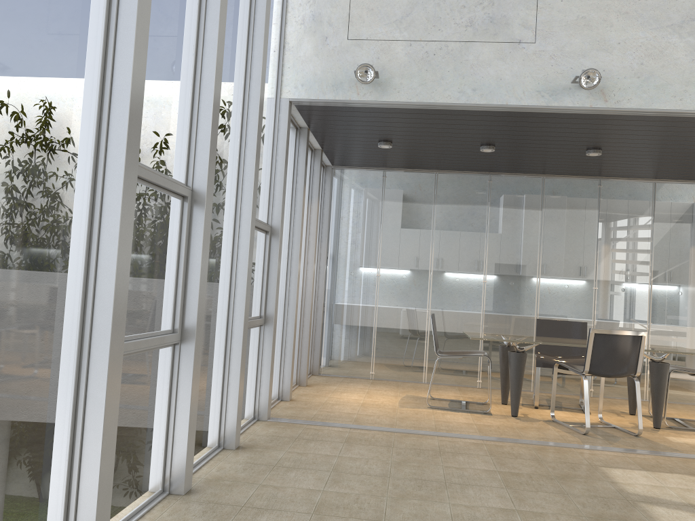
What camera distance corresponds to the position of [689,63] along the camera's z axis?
4.75 metres

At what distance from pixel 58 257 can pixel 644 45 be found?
464 centimetres

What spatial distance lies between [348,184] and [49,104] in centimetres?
590

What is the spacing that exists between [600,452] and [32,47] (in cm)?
452

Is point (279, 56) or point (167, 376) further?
point (279, 56)

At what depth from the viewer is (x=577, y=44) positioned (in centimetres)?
485

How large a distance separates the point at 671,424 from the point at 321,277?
4200mm

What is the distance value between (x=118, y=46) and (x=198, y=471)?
241cm

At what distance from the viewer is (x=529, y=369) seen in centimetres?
744

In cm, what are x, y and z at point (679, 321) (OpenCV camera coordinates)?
(401, 73, 726)

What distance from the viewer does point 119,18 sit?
2.34 meters

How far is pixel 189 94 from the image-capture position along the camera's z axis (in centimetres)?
319

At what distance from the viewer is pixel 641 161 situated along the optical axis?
21.3ft

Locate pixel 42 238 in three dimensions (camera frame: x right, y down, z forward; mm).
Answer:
(-1017, -74, 2006)

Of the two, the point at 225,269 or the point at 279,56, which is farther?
the point at 279,56

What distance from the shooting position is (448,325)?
7.56 metres

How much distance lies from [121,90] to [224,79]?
1502 mm

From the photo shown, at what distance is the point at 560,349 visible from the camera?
6.79 meters

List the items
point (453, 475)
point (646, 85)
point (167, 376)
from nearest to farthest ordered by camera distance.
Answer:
point (167, 376) → point (453, 475) → point (646, 85)

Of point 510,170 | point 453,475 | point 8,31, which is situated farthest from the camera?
point 510,170

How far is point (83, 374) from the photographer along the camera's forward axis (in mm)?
2264

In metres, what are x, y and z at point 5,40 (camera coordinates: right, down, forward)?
(-1.01, -0.65, 1.77)

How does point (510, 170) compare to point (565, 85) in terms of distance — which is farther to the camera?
point (510, 170)
